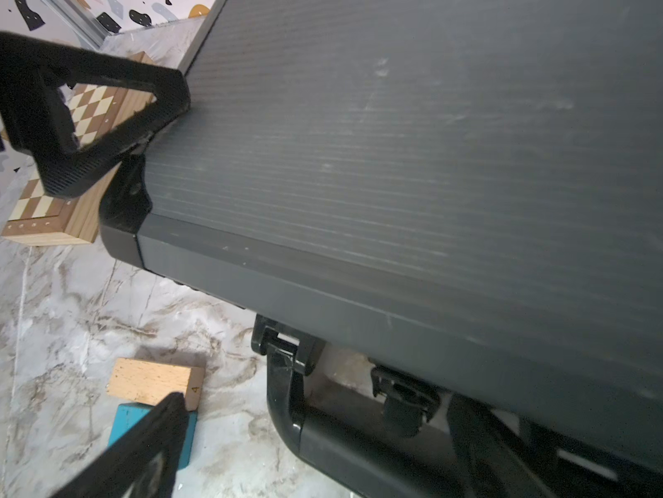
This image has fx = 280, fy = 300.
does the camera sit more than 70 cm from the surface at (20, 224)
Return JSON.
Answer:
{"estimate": false}
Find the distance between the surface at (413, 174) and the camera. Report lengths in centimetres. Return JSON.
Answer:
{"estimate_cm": 8.7}
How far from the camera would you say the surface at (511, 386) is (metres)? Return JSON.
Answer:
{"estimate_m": 0.066}
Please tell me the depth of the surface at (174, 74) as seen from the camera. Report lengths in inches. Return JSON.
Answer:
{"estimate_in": 5.2}
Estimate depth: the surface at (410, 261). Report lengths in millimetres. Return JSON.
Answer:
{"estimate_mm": 77}
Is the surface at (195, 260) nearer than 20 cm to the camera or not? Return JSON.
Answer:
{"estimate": true}
